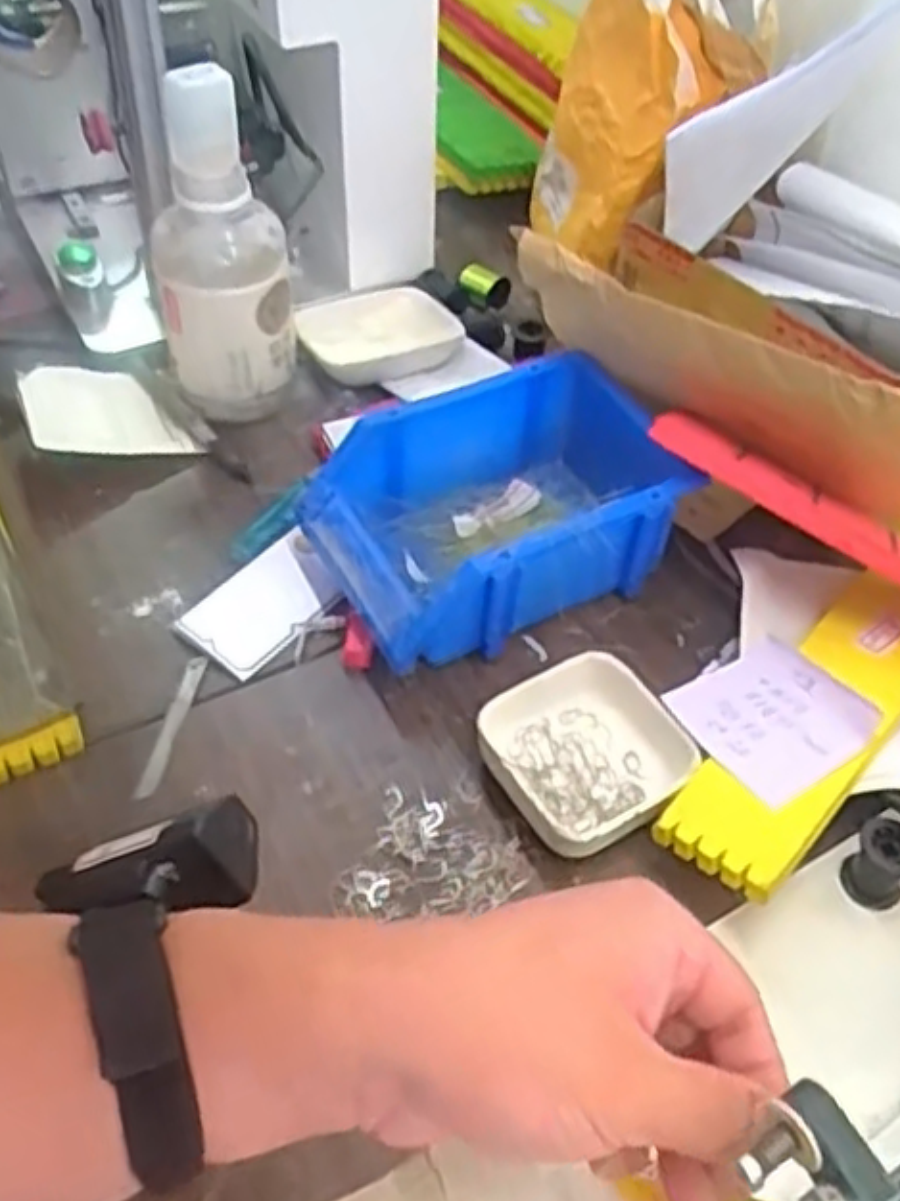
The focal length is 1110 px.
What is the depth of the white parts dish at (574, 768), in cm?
51.3
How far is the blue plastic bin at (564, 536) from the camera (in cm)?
59.0
